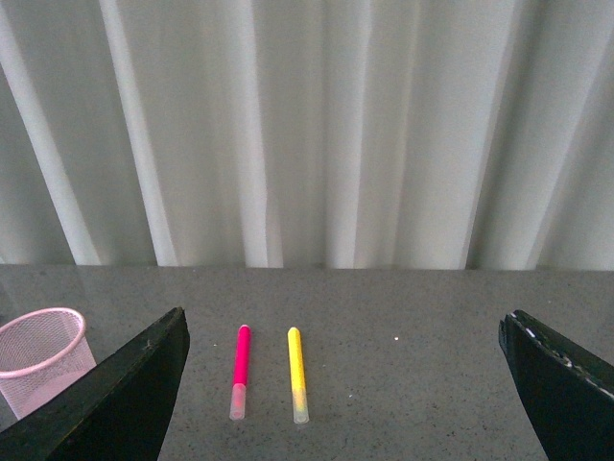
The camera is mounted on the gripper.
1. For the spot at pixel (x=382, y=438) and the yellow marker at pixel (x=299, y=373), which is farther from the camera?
The yellow marker at pixel (x=299, y=373).
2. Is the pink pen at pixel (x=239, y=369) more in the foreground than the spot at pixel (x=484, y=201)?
Yes.
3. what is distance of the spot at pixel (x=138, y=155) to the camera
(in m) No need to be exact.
0.56 m.
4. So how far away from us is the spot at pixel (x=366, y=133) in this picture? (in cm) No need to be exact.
54 cm.
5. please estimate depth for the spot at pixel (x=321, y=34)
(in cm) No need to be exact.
51 cm.
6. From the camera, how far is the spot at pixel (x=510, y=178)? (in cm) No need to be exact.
60 cm.
